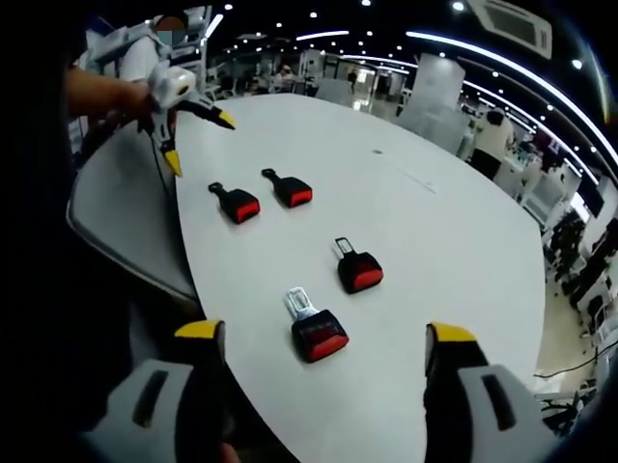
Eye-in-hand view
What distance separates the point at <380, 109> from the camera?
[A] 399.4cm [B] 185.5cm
[A]
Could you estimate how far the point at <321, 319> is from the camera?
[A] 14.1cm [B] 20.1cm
[B]
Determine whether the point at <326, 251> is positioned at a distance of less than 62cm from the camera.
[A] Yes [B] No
[A]
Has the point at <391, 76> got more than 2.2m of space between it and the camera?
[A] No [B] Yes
[B]
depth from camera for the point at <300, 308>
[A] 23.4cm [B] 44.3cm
[A]
